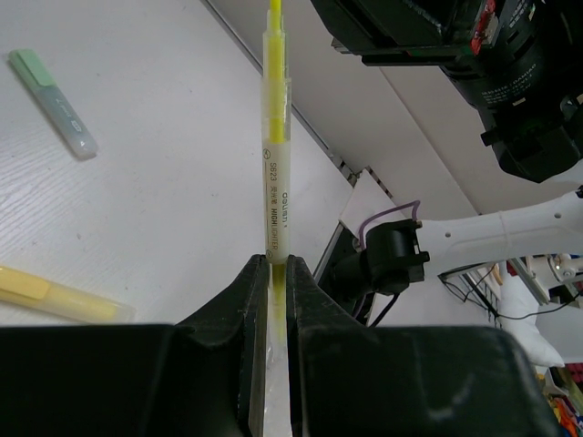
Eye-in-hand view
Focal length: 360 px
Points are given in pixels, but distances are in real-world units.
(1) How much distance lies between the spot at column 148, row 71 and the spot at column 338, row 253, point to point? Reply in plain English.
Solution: Approximately 376 mm.
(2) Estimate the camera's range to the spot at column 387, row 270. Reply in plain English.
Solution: Around 445 mm.
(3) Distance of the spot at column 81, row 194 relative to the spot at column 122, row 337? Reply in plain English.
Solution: I'd say 364 mm.
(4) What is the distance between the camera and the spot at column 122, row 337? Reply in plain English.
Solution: The depth is 34 mm.
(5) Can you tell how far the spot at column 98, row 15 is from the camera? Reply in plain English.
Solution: That's 442 mm.
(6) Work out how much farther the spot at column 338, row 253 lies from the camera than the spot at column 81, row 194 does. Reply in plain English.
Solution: Roughly 231 mm farther from the camera.
